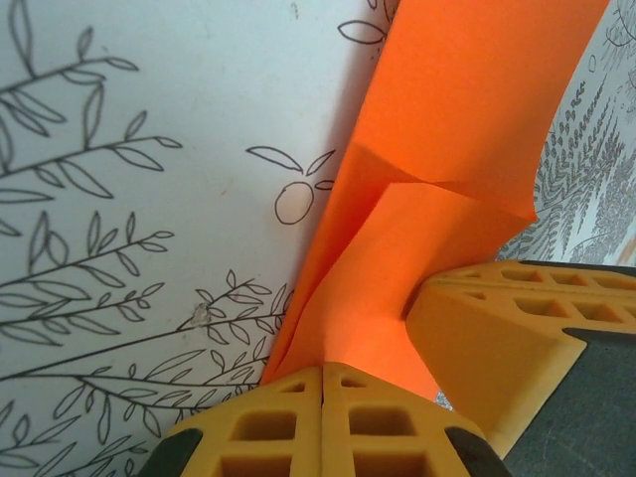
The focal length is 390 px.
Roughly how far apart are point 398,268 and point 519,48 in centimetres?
6.3

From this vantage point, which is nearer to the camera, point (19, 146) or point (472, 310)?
point (19, 146)

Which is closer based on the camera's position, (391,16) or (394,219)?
(391,16)

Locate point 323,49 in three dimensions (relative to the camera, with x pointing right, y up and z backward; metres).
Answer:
(0.002, 0.030, -0.061)

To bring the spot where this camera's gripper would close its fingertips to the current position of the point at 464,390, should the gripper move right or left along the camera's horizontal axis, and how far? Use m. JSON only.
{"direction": "right", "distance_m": 0.034}

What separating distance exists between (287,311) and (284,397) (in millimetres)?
16

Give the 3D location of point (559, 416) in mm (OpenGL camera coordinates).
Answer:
(52, -37, -81)

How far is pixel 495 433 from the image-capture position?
8.6cm

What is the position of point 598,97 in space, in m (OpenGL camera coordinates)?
(0.114, 0.056, -0.155)

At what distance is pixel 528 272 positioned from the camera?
11.4 centimetres

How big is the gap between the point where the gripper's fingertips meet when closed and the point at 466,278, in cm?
4.9

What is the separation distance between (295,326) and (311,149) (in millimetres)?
37

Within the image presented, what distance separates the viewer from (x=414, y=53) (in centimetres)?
7.4

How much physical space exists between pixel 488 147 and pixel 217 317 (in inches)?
3.29

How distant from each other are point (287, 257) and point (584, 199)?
0.190 meters

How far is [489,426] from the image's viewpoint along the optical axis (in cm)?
8.7

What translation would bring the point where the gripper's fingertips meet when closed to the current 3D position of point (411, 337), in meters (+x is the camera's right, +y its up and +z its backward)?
(0.025, 0.008, -0.014)

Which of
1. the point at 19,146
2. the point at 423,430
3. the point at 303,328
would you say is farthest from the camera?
the point at 303,328

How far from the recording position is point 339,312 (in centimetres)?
8.9

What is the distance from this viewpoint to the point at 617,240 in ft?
1.002

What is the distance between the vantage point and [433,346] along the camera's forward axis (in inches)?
3.97

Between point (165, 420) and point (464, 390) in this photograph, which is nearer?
point (165, 420)

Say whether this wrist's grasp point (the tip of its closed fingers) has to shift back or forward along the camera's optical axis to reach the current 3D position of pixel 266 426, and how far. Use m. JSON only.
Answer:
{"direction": "back", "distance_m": 0.021}

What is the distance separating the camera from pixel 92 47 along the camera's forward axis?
4.2 centimetres

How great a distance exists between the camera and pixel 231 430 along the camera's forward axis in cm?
6.5

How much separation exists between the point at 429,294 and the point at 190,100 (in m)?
0.077

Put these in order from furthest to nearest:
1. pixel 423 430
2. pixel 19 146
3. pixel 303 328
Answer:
pixel 303 328 → pixel 423 430 → pixel 19 146
